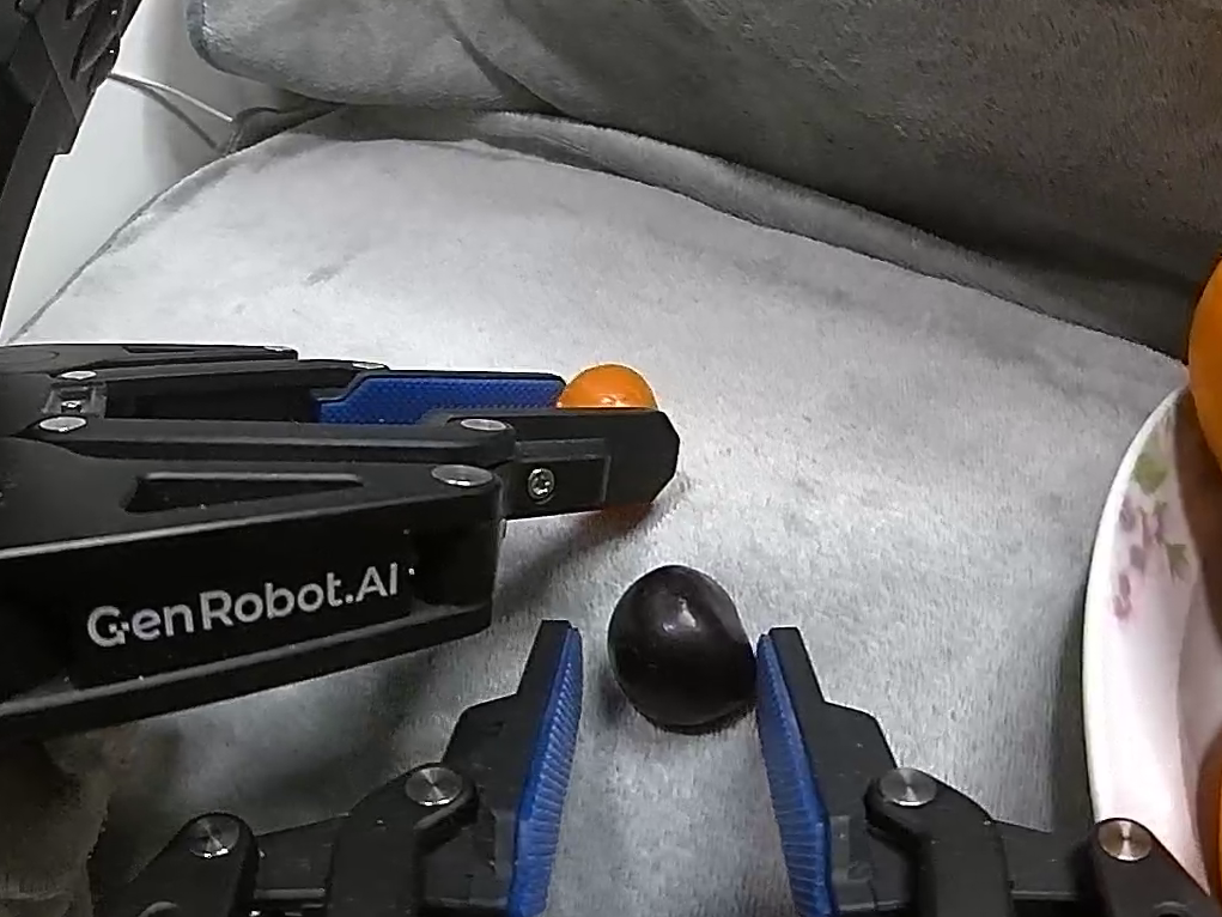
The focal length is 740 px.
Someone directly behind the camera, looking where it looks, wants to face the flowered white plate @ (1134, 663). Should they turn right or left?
Right
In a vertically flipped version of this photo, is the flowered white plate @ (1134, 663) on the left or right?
Right
